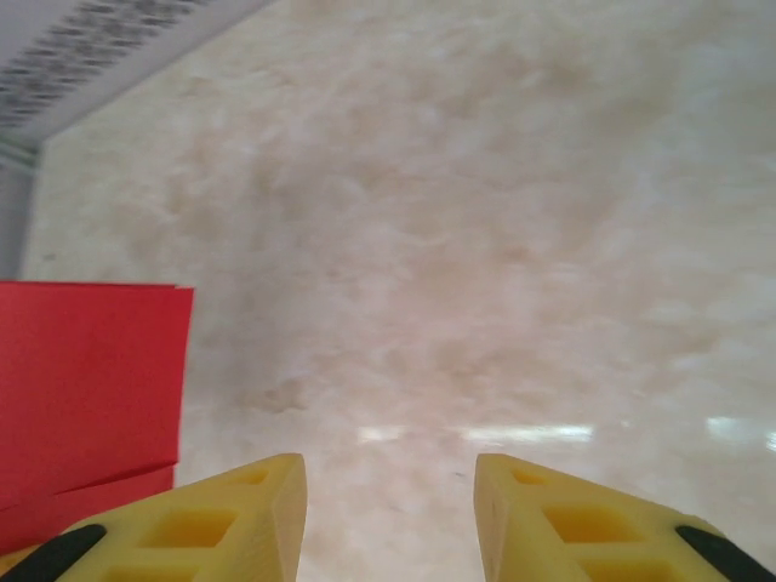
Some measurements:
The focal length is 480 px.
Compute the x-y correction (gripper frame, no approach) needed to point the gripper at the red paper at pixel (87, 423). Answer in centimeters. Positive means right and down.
(-13.3, 6.9)
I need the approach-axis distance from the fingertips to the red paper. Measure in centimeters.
9.5
